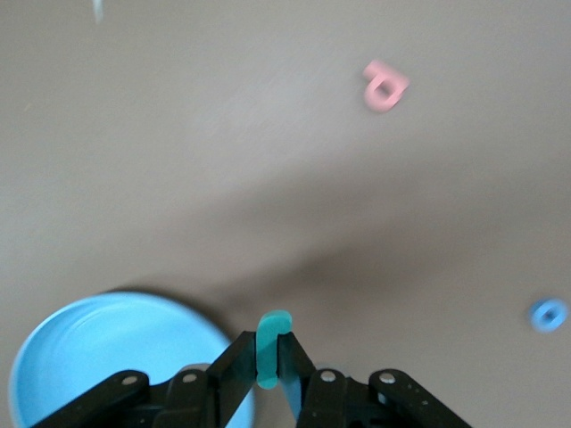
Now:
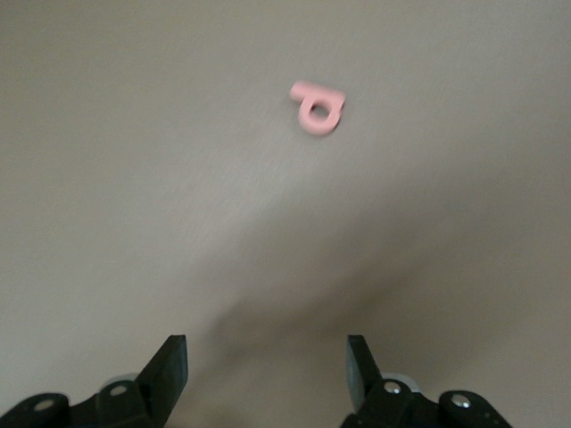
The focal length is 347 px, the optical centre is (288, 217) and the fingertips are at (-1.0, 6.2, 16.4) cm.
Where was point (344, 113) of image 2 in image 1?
[403, 97]
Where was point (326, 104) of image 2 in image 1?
[391, 86]
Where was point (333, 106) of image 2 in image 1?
[397, 89]
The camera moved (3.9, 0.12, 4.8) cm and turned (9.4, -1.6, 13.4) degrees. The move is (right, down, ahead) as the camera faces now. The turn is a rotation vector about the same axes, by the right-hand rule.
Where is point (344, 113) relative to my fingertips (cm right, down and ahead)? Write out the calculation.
In image 1: (403, 97)
Lens distortion: small
Without the rotation = (403, 97) rotated by (-9.4, 1.6, -13.4) degrees = (385, 133)
Shift in x = 385 - 344 = 41 px
Pixels from centre = 385 - 288 = 97 px
Depth = (focal length * move right - pixels from centre * move ahead) / shift = (347 * 3.9 - 97 * 4.8) / 41 = (1353.3 - 465.6) / 41 = 887.7 / 41 = 21.7 cm
Right of the camera = (x - centre x) * depth / focal length = (344 - 288) * 21.7 / 347 = 3.5 cm
Down from the camera = (y - centre y) * depth / focal length = (113 - 217) * 21.7 / 347 = -6.5 cm
From the fingertips = (right, down, depth) - fingertips = (3.5, -6.5, 21.7) - (-1.0, 6.2, 16.4) = (4.5, -12.7, 5.3) cm
Between the fingers? no
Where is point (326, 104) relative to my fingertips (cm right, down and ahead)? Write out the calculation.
In image 1: (391, 86)
Lens distortion: small
Without the rotation = (391, 86) rotated by (-9.4, 1.6, -13.4) degrees = (371, 127)
Shift in x = 371 - 326 = 45 px
Pixels from centre = 371 - 288 = 83 px
Depth = (focal length * move right - pixels from centre * move ahead) / shift = (347 * 3.9 - 83 * 4.8) / 45 = (1353.3 - 398.4) / 45 = 954.9 / 45 = 21.2 cm
Right of the camera = (x - centre x) * depth / focal length = (326 - 288) * 21.2 / 347 = 2.3 cm
Down from the camera = (y - centre y) * depth / focal length = (104 - 217) * 21.2 / 347 = -6.9 cm
From the fingertips = (right, down, depth) - fingertips = (2.3, -6.9, 21.2) - (-1.0, 6.2, 16.4) = (3.3, -13.1, 4.8) cm
Between the fingers? no
